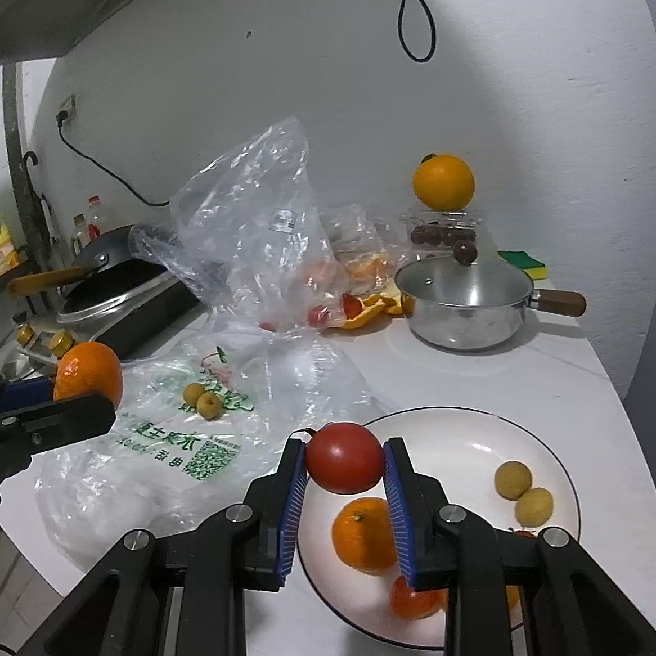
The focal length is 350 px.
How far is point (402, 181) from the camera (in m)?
0.573
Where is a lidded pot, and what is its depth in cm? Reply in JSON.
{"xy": [467, 309], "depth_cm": 32.9}
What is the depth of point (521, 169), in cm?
49.5
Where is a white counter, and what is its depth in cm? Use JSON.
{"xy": [545, 376], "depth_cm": 31.8}
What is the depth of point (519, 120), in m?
0.446
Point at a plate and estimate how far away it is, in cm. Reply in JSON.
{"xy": [467, 432], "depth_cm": 24.9}
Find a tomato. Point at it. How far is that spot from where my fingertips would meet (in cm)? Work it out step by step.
Where the fingertips would meet: pixel (346, 452), depth ≈ 12.9 cm
Tomato: pixel (345, 457), depth ≈ 10.9 cm
Ahead = object depth - fingertip depth = 10.9 - 12.9 = -2.0 cm
Right of the fingertips ≈ 0.0 cm
Down from the fingertips ≈ -0.4 cm
Total distance = √(ahead² + right² + down²) = √((-2.0)² + 0.0² + (-0.4)²) = 2.0 cm
